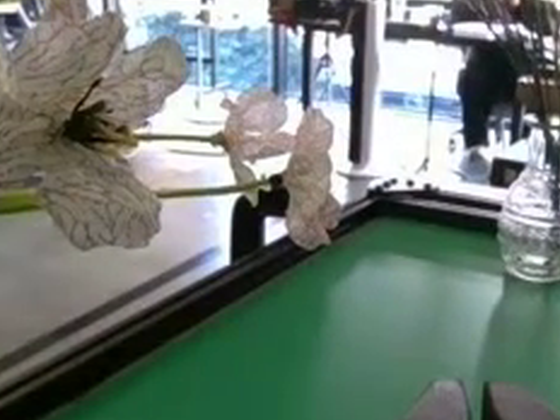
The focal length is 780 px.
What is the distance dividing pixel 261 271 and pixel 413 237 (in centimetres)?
18.5

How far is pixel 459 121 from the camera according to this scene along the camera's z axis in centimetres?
433.1

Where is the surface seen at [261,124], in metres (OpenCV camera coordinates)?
(-0.004, -0.023, 0.218)

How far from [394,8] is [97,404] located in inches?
163.42

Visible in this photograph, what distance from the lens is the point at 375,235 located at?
750mm

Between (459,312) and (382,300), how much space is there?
6.1 centimetres

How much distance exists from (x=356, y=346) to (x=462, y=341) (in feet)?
0.250

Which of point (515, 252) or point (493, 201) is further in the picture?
point (493, 201)

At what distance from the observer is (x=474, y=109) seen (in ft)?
13.716

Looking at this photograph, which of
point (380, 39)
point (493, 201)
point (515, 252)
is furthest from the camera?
point (380, 39)

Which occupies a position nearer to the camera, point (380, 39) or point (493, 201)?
point (493, 201)

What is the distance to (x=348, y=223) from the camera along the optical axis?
765 millimetres

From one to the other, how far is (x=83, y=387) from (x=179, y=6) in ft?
16.890

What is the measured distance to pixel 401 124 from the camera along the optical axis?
450.8 centimetres

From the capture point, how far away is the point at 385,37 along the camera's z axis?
14.341ft

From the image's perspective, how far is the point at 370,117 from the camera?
4.248m

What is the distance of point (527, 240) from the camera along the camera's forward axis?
634mm

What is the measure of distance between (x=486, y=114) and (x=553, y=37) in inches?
145.23

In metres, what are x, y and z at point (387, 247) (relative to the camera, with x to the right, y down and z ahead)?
(0.101, 0.035, 0.719)

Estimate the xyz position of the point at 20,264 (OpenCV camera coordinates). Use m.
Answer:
(-0.899, 0.199, 2.919)

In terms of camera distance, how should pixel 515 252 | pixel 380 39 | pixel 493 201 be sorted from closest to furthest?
pixel 515 252 → pixel 493 201 → pixel 380 39

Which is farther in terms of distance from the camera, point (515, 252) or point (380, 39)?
point (380, 39)

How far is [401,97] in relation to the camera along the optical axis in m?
4.482
